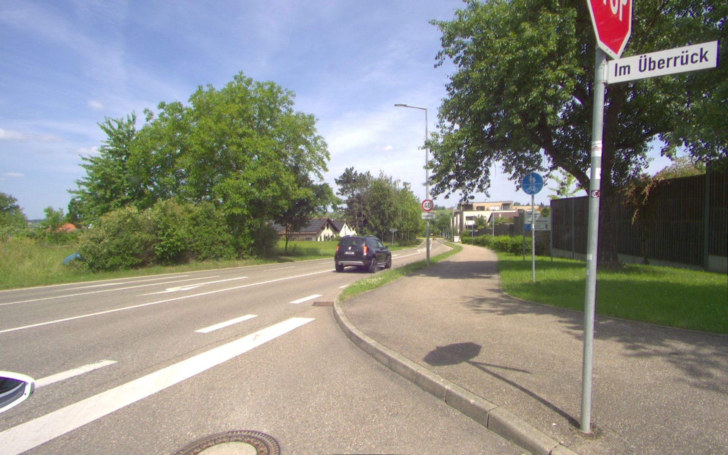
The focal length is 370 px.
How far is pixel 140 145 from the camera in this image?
2114 centimetres

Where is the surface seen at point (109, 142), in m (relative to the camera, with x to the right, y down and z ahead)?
(-17.47, -6.03, 25.46)

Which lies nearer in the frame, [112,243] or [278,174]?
[112,243]

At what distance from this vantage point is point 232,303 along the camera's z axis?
28.4ft

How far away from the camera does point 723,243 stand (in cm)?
1201

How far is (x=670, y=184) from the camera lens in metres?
14.1

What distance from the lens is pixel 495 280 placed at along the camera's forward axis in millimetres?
11386

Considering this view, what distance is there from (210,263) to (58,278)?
6.88 meters

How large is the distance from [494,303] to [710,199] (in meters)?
10.8

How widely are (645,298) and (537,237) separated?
2008cm

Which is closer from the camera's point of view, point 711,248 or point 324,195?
point 711,248

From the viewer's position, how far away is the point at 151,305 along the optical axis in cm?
827

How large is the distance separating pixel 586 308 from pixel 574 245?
18.1m

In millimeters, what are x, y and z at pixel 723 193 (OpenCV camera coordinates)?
(11557, -1268, 11972)

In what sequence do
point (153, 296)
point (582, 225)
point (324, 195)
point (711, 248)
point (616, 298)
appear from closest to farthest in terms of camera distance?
1. point (616, 298)
2. point (153, 296)
3. point (711, 248)
4. point (582, 225)
5. point (324, 195)

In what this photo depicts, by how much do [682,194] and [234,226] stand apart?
21215 millimetres

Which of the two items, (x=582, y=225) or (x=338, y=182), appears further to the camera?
(x=338, y=182)

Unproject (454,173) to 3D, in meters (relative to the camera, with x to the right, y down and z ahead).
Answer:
(3.23, -2.10, 13.42)

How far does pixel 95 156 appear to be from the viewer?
2372 cm

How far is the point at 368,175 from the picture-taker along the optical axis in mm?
75721

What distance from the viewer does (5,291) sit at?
10.4m

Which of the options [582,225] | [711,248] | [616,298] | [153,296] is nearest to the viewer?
[616,298]

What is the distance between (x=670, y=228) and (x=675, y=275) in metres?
4.73
